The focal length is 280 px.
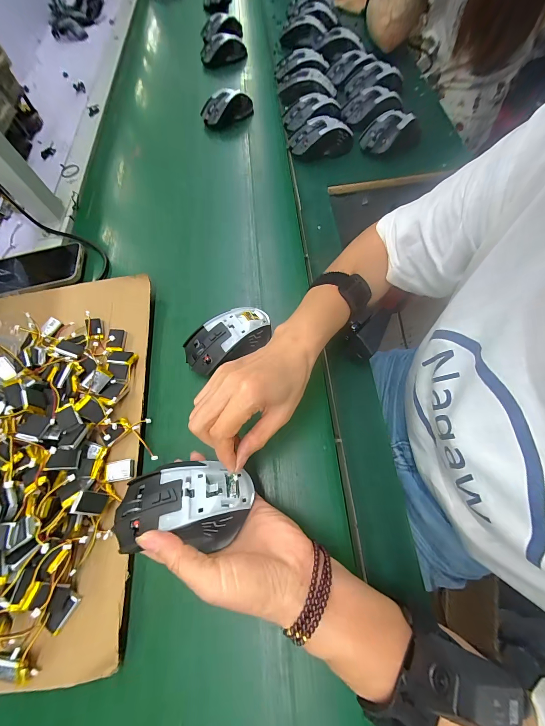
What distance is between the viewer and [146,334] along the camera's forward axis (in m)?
0.383

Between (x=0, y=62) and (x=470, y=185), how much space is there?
0.899 metres

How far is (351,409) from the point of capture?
33.0 centimetres

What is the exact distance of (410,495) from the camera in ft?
1.303

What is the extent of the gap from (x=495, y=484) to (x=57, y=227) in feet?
2.346

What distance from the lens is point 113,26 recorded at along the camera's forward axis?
0.994 metres

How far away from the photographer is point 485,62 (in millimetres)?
614

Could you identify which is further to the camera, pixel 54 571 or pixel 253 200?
pixel 253 200

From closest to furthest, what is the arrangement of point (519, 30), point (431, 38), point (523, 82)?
point (519, 30) < point (431, 38) < point (523, 82)

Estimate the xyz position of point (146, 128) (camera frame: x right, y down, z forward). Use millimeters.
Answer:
(-490, -910, 1089)

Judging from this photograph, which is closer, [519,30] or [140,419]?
[140,419]

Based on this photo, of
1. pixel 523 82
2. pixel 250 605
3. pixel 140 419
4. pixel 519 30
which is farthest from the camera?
pixel 523 82

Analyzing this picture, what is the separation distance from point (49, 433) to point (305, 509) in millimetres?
282

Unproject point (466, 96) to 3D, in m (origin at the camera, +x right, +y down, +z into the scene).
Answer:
(0.470, -0.647, 0.683)

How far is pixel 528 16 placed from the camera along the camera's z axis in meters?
0.568

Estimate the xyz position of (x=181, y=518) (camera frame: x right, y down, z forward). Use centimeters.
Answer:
(-7.1, 12.1, 22.0)

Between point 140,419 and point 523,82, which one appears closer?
point 140,419

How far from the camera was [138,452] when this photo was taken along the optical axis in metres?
0.319

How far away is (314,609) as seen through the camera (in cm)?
19.3

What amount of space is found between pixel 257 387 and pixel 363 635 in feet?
0.610

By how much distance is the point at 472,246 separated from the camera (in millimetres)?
237

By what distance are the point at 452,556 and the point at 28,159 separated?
1105 mm

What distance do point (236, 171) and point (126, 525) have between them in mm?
734
